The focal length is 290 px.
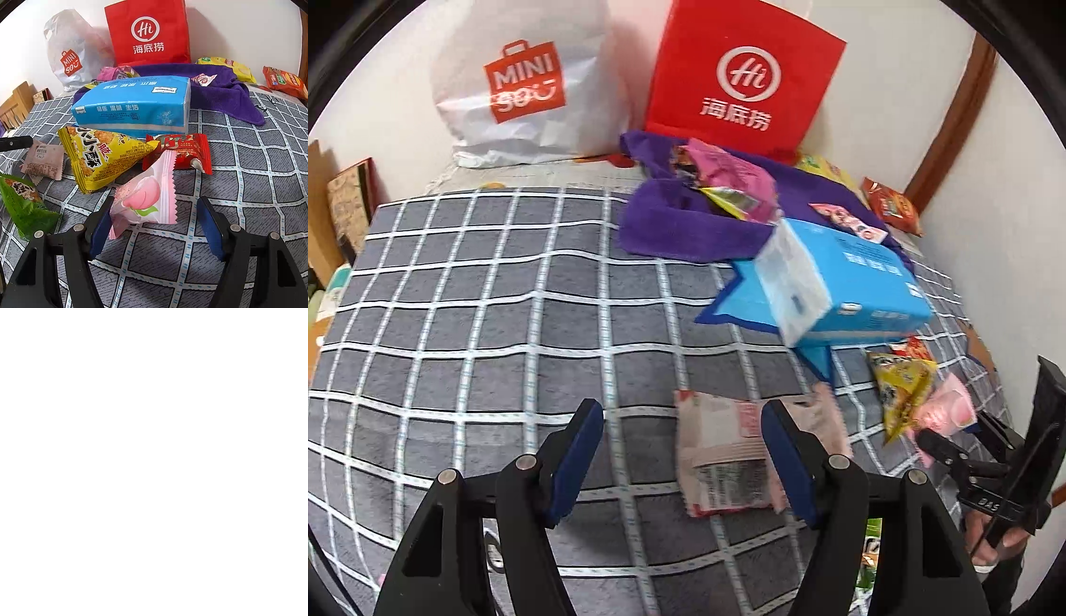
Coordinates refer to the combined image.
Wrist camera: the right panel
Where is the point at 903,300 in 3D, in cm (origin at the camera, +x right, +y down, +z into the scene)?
(17.9, -2.3, 18.5)

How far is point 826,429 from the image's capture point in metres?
0.150

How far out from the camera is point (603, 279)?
7.56 inches

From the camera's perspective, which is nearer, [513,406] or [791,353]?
[513,406]

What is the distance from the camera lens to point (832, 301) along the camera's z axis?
15.7cm

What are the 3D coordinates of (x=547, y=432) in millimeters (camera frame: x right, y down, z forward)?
(-65, 50, 124)

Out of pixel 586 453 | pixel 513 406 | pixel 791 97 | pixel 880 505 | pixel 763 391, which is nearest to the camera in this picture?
pixel 880 505

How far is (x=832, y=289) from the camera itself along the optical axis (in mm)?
162

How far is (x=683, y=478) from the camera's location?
4.97 inches

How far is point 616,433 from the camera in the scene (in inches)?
5.27

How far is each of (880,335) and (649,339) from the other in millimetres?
191

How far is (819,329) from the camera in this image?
18.0 centimetres

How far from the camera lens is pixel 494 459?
10.8 cm

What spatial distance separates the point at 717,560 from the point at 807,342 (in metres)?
0.152

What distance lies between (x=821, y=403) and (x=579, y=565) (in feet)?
0.529

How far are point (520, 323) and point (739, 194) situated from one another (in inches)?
7.17

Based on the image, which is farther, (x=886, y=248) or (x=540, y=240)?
(x=886, y=248)
